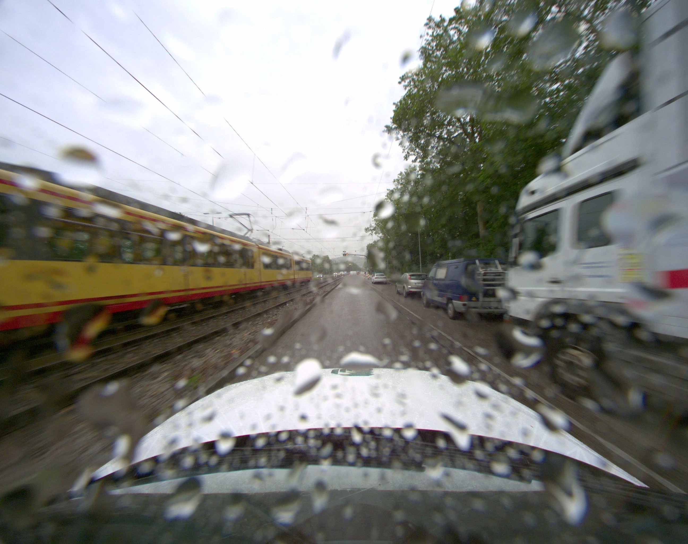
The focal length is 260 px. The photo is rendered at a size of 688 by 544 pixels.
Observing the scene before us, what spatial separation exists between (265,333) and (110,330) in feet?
14.3

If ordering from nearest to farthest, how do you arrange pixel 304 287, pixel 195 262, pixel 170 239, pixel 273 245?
pixel 170 239 < pixel 195 262 < pixel 273 245 < pixel 304 287

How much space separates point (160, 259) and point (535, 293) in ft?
35.5

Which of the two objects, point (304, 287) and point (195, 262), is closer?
point (195, 262)

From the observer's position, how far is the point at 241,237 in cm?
1485

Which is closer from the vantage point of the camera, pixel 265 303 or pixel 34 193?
pixel 34 193

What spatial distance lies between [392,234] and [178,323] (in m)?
39.5

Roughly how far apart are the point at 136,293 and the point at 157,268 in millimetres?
1039

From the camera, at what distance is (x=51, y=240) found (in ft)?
17.6

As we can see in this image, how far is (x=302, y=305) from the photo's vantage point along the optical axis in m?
11.4

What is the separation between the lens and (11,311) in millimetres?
4710

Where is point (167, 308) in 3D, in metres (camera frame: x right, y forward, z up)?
(-6.34, 8.99, -1.31)

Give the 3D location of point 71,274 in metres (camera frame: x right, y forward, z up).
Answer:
(-6.02, 5.59, -0.09)

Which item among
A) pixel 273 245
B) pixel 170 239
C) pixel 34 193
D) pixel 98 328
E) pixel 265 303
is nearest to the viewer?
pixel 34 193

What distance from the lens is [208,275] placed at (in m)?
10.8

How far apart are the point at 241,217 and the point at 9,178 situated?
13270 mm

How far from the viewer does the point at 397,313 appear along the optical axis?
9.60m

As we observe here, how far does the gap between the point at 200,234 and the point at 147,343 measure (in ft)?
18.3

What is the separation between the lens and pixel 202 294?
34.1ft

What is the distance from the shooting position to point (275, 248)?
69.3 feet

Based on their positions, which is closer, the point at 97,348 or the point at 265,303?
the point at 97,348

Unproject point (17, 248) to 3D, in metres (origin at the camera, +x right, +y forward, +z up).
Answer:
(-6.66, 5.18, 0.43)

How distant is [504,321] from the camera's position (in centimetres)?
432
